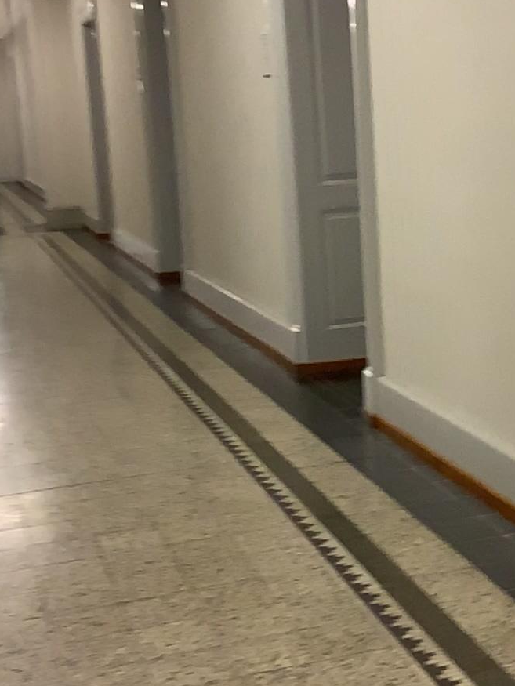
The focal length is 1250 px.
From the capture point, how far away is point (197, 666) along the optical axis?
3.14 m

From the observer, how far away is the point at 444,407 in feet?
14.8

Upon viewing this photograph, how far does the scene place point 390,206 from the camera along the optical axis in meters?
4.84

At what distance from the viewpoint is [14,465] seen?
4.99 m

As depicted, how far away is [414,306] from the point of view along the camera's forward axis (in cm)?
471

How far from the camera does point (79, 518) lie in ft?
14.3

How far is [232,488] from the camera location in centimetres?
457

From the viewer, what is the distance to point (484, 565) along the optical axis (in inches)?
143
